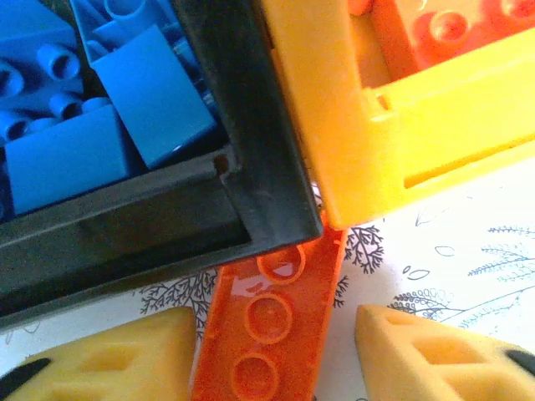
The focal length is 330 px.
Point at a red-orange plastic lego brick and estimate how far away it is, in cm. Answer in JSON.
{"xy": [267, 338], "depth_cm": 8.7}
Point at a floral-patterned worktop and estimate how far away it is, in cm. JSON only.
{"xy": [467, 251], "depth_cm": 9.2}
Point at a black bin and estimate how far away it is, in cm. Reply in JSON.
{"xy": [251, 167], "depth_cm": 5.6}
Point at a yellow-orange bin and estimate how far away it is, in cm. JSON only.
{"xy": [360, 158], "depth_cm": 5.6}
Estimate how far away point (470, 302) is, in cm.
9.1
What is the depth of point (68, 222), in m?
0.06
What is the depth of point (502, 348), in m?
0.06
